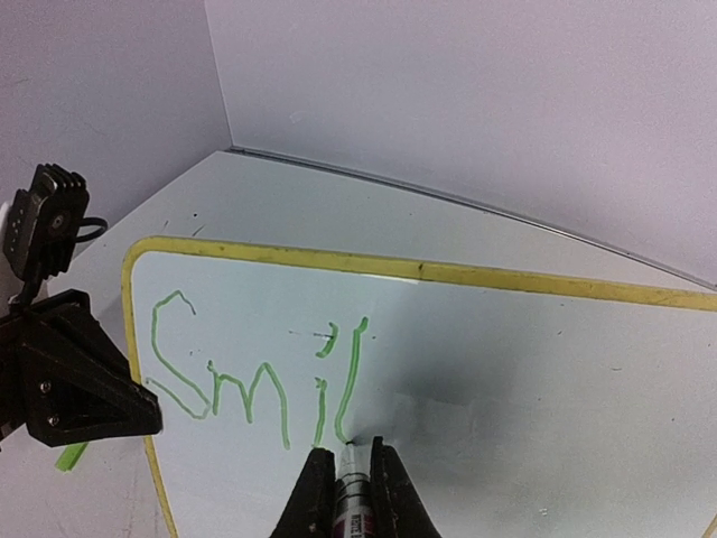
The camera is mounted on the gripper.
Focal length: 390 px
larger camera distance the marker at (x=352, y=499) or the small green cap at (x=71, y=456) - the small green cap
